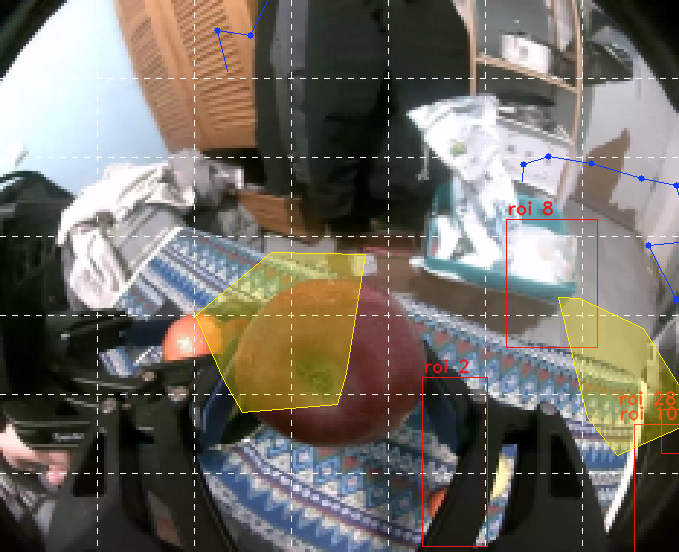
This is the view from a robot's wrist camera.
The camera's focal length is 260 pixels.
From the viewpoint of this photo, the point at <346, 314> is 7.4 cm away.
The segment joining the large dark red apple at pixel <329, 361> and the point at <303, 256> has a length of 94.7 cm.
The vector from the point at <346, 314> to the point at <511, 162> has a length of 69.0 cm.
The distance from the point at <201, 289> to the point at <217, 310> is 12.6 cm.
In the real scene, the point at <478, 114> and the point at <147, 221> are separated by 83.1 cm, point to point.
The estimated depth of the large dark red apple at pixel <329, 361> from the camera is 6.9 cm.
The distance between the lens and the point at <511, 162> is 49.9 cm.
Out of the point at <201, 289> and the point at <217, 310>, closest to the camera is the point at <217, 310>.
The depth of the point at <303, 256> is 100.6 cm.
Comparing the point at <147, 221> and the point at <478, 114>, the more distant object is the point at <147, 221>.
